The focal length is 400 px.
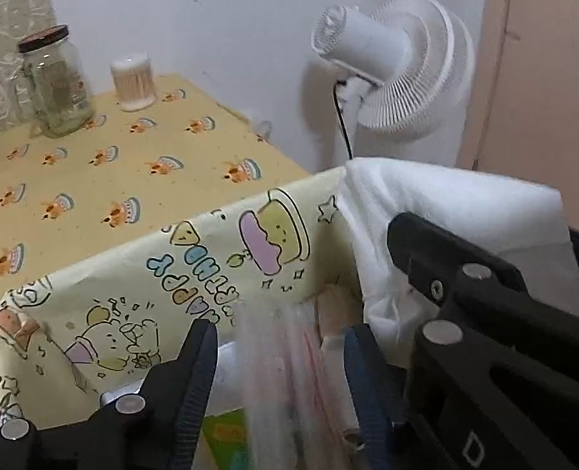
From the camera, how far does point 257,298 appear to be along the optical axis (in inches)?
7.98

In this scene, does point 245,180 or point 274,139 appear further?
point 274,139

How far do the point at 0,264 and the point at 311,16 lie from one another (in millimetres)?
679

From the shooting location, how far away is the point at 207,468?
6.56 inches

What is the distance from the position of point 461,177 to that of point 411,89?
1.830 ft

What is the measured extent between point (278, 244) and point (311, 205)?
0.081ft

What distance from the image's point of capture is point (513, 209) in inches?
4.02

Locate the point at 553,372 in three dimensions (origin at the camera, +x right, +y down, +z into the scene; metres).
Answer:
(0.045, 0.023, 0.053)

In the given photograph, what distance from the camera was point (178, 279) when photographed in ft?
0.557

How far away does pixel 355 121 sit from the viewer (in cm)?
69.5

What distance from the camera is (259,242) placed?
0.184 m

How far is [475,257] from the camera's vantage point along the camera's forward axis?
8.9 centimetres

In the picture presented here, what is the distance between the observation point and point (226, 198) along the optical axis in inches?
13.33

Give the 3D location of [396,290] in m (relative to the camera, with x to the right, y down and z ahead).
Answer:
(0.036, 0.019, 0.129)

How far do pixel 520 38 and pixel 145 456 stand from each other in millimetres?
1148

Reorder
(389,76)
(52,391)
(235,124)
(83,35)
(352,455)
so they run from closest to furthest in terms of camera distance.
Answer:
(52,391) → (352,455) → (235,124) → (83,35) → (389,76)

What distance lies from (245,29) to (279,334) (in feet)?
2.008

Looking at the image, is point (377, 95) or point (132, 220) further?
point (377, 95)

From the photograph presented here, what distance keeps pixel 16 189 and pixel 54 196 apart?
2.75 inches

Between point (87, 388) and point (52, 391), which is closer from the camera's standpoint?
point (52, 391)

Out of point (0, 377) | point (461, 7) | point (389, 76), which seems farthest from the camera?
point (461, 7)

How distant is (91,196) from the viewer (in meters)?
0.347

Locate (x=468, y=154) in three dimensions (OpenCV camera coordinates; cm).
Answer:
(58.4, -25.9, 117.8)
